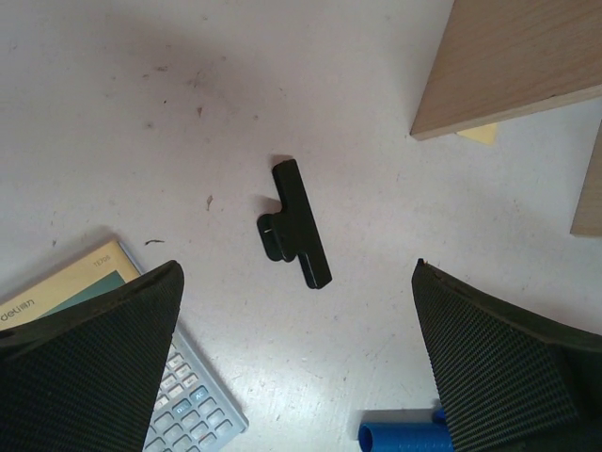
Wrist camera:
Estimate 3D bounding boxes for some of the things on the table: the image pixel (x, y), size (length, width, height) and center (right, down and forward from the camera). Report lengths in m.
black bag clip: [288, 234]; [0.098, 0.042, 0.017]; [-0.008, 0.004, 0.275] m

